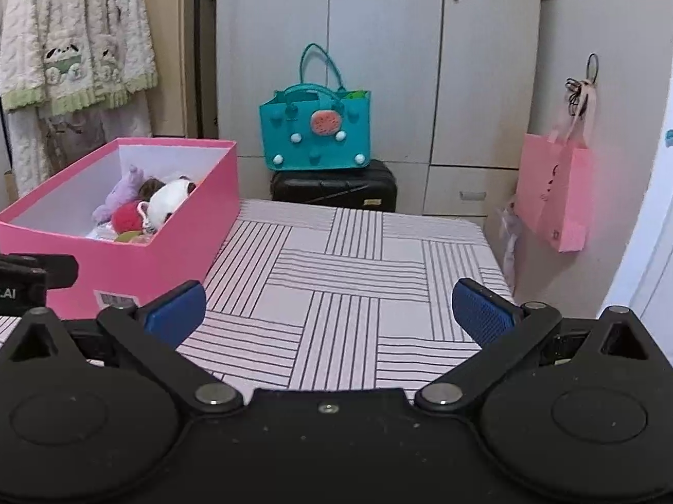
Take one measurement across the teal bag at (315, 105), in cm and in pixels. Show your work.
Physical size ≈ 29.7 cm
Endpoints: (259, 107), (369, 105)
Size in pixels = √((369 - 259)² + (107 - 105)²) = 110 px
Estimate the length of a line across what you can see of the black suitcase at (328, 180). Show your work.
Physical size ≈ 35.0 cm
Endpoints: (273, 176), (396, 186)
Size in pixels = √((396 - 273)² + (186 - 176)²) = 123 px
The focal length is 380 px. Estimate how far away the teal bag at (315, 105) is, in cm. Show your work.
Depth = focal length × physical size / size in pixels = 380 × 29.7 / 110 = 102.6 cm
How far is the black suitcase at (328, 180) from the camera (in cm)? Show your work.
Depth = focal length × physical size / size in pixels = 380 × 35.0 / 123 = 108.1 cm
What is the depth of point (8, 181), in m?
1.14
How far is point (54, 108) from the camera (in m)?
0.84
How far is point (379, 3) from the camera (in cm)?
105.1
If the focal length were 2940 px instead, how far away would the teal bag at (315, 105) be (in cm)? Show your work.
Depth = focal length × physical size / size in pixels = 2940 × 29.7 / 110 = 793.8 cm
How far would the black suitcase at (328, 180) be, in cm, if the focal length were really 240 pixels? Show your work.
Depth = focal length × physical size / size in pixels = 240 × 35.0 / 123 = 68.3 cm
